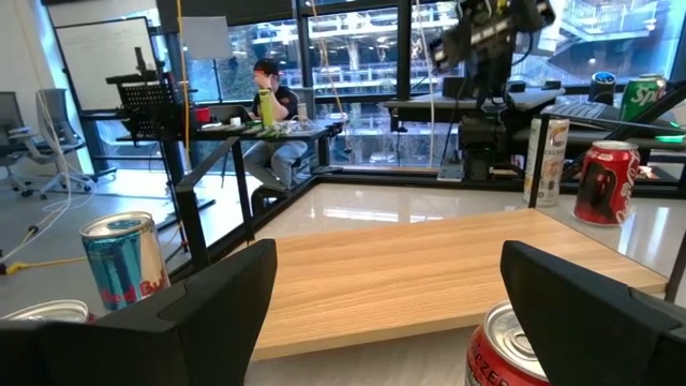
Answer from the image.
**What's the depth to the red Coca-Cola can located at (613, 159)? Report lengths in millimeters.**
Depth: 495 millimeters.

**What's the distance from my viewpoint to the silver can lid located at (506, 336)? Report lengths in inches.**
Approximately 6.4 inches.

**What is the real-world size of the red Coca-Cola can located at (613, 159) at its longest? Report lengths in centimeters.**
Around 12.5 centimeters, longest side.

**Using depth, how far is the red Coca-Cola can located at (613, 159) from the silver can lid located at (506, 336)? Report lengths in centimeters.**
I'd say 47.0 centimeters.

